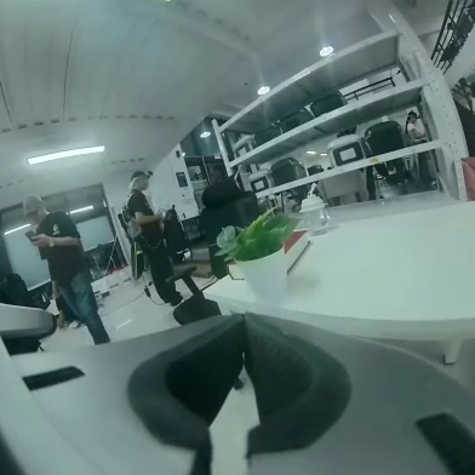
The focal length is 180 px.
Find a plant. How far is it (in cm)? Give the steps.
Position in the image: (264, 236)
Edges: (220, 252), (297, 220)
Size in the image = sqrt((297 - 220)^2 + (252 - 220)^2) = 83 px
Physical size: about 17.1 cm
Distance = focal length * physical size / size in the image = 180 * 17.1 / 83 = 37.1 cm
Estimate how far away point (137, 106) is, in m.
2.190
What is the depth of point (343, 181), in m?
2.777
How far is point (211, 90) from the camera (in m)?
2.451
